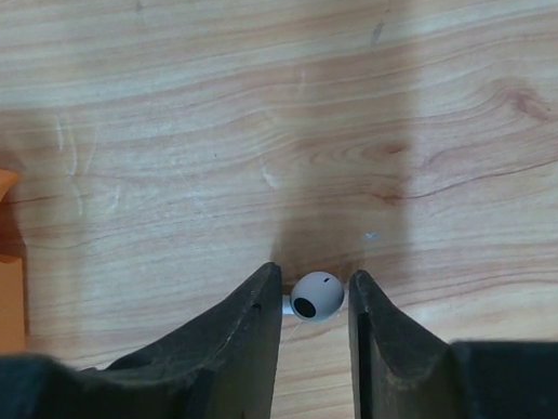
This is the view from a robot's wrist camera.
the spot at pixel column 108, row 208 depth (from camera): 150 millimetres
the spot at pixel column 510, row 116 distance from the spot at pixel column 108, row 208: 122 millimetres
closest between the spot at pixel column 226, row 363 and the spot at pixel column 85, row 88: The spot at pixel column 226, row 363
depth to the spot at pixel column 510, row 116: 123 millimetres
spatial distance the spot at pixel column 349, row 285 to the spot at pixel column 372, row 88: 57 millimetres
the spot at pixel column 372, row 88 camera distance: 125 millimetres
